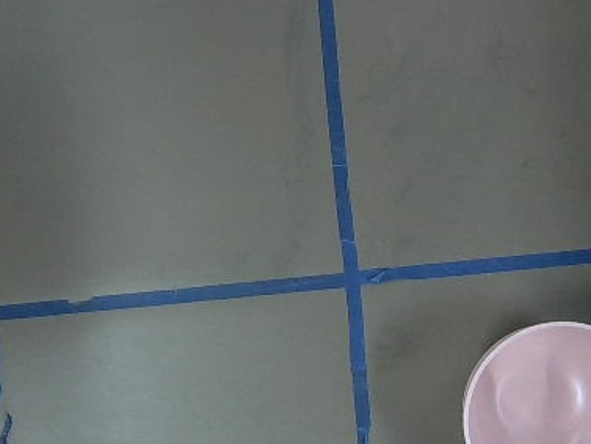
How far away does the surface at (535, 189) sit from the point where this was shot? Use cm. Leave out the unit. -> 48.8
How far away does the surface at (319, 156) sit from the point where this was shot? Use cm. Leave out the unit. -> 48.8
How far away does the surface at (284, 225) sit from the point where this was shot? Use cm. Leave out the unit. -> 48.9
